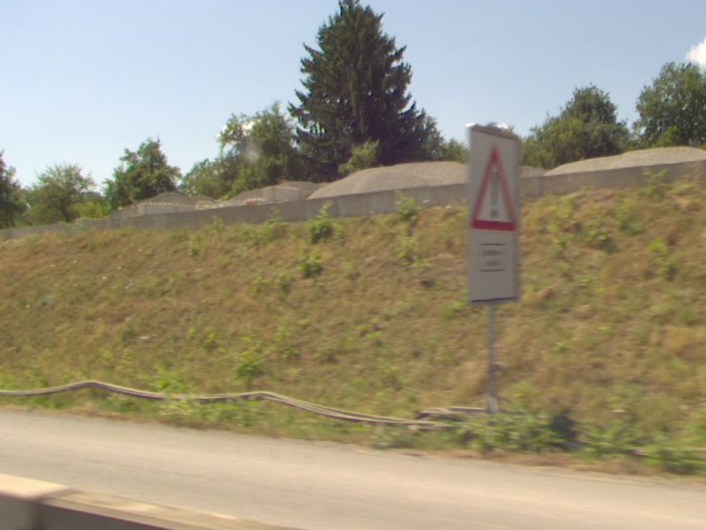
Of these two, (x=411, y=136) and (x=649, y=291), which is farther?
(x=411, y=136)

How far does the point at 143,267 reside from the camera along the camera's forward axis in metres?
22.2

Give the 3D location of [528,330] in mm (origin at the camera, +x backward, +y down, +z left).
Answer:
(-13628, 996, -2801)

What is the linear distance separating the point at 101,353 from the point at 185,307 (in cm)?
190

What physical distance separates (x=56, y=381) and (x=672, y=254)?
11597 millimetres

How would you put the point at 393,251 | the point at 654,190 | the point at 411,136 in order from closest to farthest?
the point at 654,190, the point at 393,251, the point at 411,136

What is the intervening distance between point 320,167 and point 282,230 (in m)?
59.8

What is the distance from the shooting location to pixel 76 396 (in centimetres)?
1416

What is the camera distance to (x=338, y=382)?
1423 cm

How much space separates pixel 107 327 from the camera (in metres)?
19.8

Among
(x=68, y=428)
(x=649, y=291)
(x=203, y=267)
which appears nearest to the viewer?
(x=68, y=428)

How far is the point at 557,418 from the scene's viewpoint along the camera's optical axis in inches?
366

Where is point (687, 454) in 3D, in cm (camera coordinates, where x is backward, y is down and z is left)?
(-806, 175, -322)

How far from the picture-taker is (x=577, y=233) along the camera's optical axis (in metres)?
15.7

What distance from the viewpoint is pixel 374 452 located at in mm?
9313

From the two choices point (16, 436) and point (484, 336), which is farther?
point (484, 336)

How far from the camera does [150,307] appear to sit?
19796 mm

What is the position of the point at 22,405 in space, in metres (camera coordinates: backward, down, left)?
(-14.01, 2.09, 5.02)

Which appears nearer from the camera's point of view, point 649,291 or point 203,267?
point 649,291

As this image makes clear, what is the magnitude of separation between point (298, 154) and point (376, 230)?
60613 millimetres

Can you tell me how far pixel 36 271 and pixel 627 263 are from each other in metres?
16.5

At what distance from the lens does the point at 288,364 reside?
1529 cm

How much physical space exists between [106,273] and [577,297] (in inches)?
514
